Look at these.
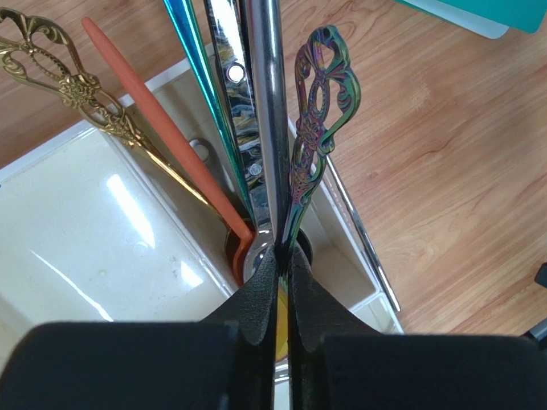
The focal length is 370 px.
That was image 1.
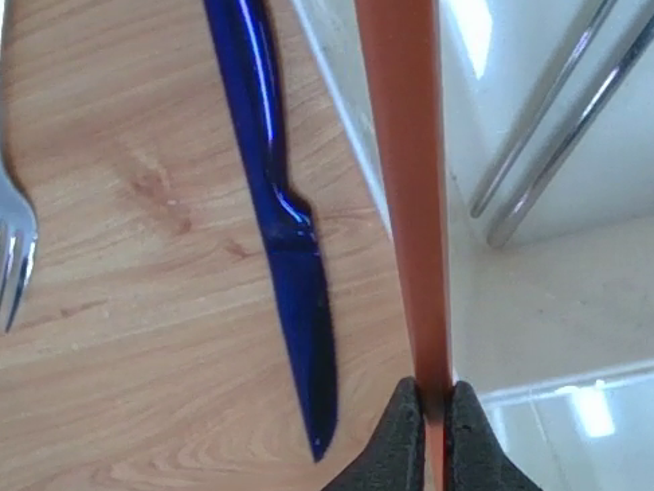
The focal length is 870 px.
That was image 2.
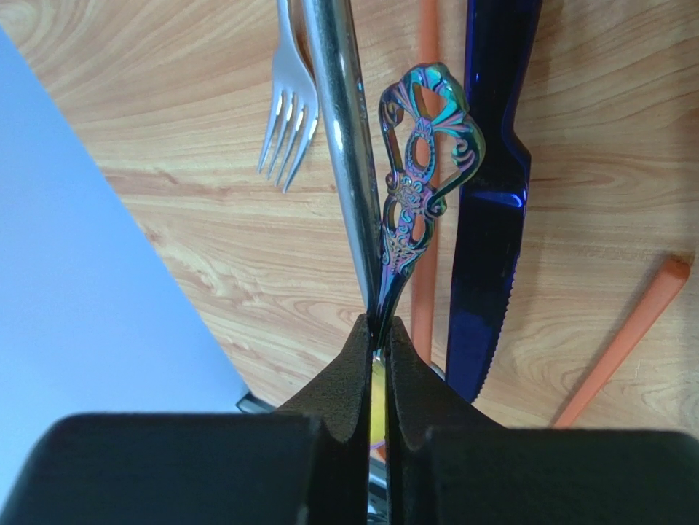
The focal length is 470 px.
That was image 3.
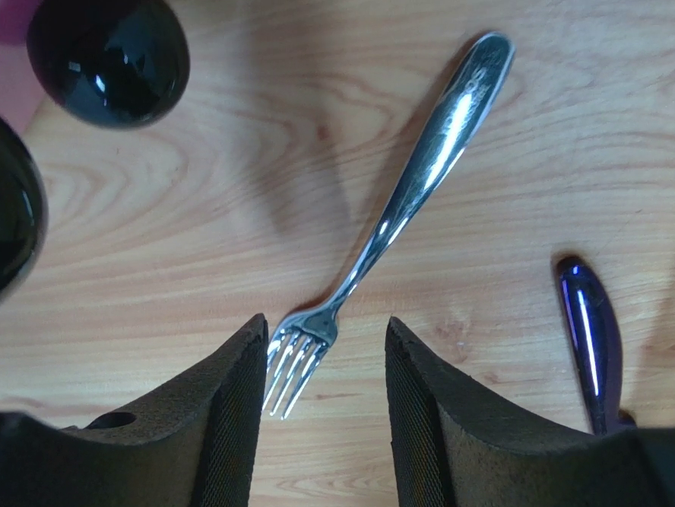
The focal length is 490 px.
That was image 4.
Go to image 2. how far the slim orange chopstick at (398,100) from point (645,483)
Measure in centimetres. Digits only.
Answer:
29.0
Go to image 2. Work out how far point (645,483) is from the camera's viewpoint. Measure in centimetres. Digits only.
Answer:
33.0
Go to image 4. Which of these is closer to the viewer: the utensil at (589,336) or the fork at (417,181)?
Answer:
fork
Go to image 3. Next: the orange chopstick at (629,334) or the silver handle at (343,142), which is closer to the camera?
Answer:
silver handle
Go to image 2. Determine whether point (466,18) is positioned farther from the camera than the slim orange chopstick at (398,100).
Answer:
yes
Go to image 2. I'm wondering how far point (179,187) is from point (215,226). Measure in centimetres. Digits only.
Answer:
1.8
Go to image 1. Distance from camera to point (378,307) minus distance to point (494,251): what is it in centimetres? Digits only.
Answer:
-10.2
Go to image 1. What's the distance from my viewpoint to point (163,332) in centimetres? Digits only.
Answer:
3.3
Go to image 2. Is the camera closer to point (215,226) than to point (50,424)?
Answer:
yes
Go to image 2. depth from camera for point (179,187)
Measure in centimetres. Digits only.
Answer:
30.0
